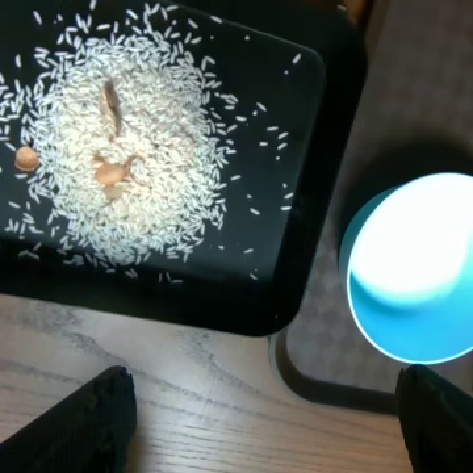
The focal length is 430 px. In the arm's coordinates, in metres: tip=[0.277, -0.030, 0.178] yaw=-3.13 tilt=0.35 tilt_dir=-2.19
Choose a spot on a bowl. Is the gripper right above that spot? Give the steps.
Bowl: at (434, 245)
Going straight down, the gripper lands at: (200, 240)
Offset right in the image ≈ 0.164 m
Offset up in the image ≈ -0.007 m
Image right, in the arm's axes = (cos(yaw), sin(yaw)) = (cos(-3.13), sin(-3.13)) = (-1.000, -0.012)
Image up, in the arm's axes = (-sin(yaw), cos(yaw)) = (0.012, -1.000)
Move = offset right × image right + offset up × image up = 0.164 × (-1.000, -0.012) + (-0.007) × (0.012, -1.000) = (-0.164, 0.005) m
Target = tip + move = (0.277, -0.030) + (-0.164, 0.005) = (0.113, -0.025) m
Length of the move = √((-0.164)² + 0.005²) = 0.164 m
Lined up (within 0.02 m)? 0.164 ≥ 0.02, so no
